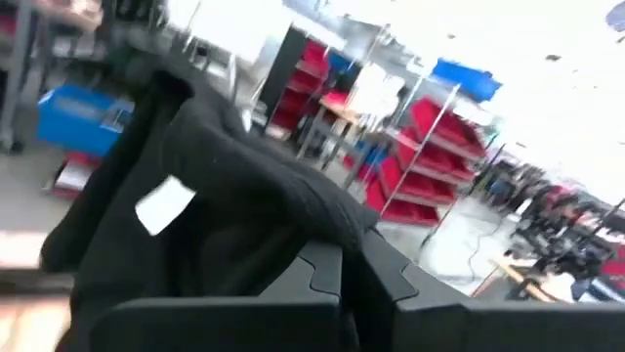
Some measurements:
(1) Work out how much farther the point at x=437, y=122 lies from the camera than the point at x=33, y=142 does.
[A] 0.65 meters
[B] 1.17 meters
Solution: A
(2) Find the real distance, not the image one, between the point at x=6, y=204 and the point at x=381, y=304.
[A] 17.15 meters
[B] 8.78 meters
[C] 4.50 meters
[D] 2.30 meters
Solution: D
(3) Find the depth of the point at x=312, y=142.
[A] 8.05 meters
[B] 4.46 meters
Solution: B
